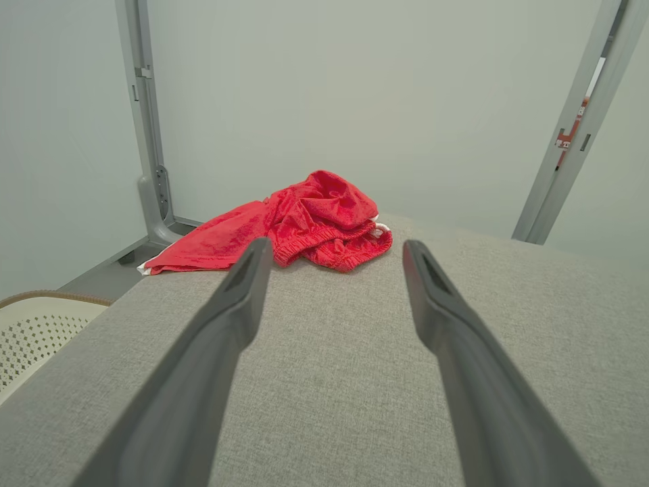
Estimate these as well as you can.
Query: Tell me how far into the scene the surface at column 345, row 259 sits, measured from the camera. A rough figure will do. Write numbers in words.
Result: thirty-six centimetres
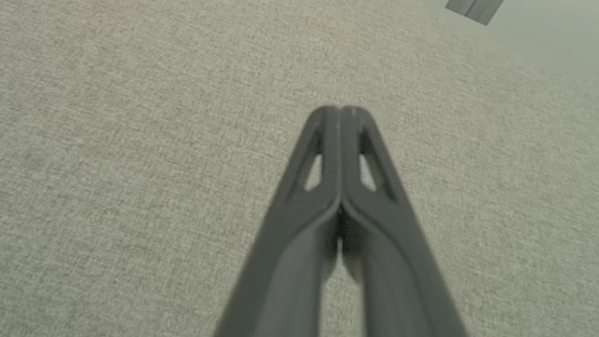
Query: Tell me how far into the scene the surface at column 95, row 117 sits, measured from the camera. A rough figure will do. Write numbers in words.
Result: twenty-three centimetres
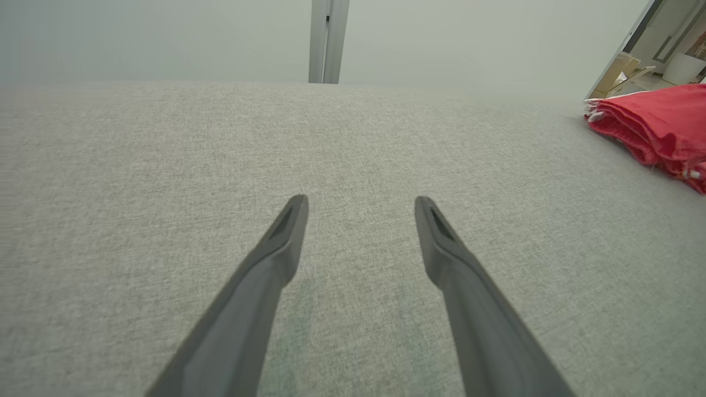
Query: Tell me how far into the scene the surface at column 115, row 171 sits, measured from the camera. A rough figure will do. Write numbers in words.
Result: sixteen centimetres
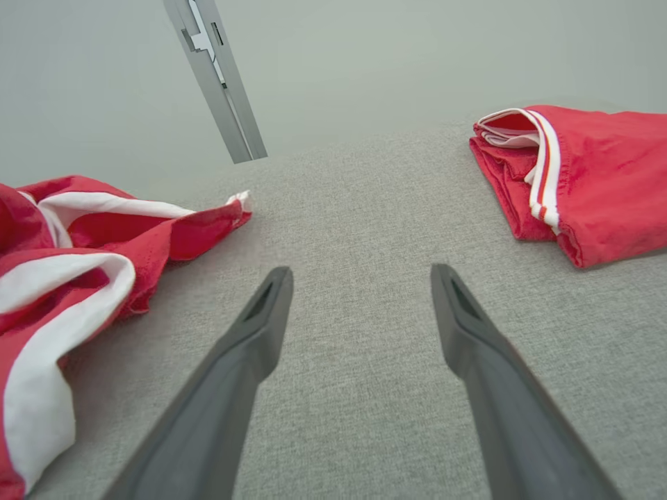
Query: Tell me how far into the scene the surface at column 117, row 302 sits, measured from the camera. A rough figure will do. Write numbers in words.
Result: nineteen centimetres
